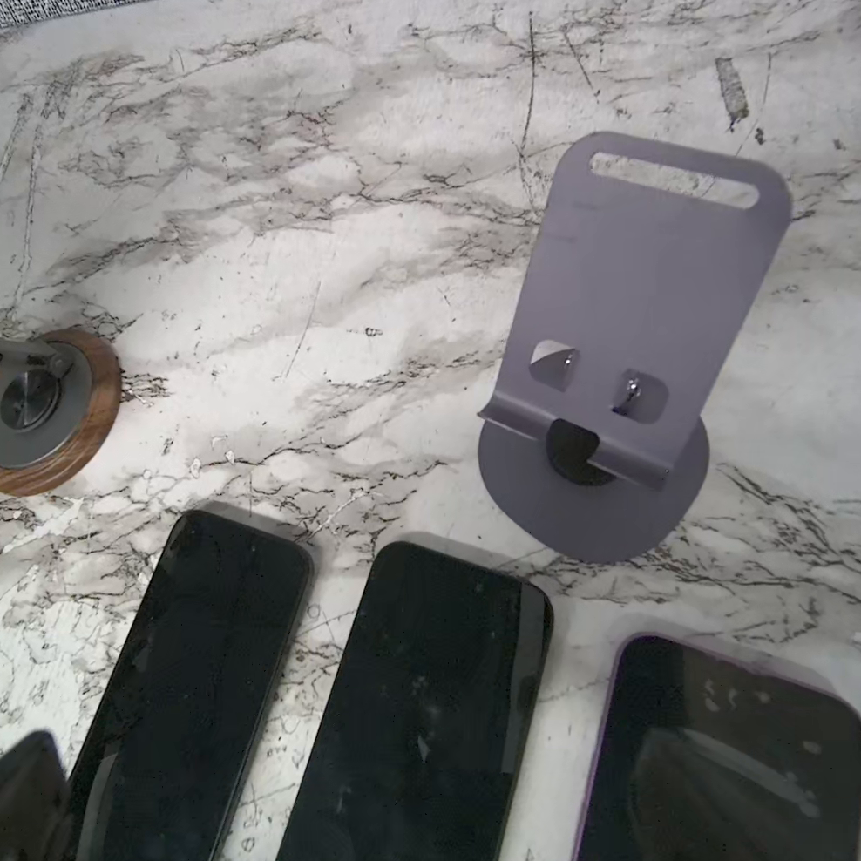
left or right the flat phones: right
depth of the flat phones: 21.1cm
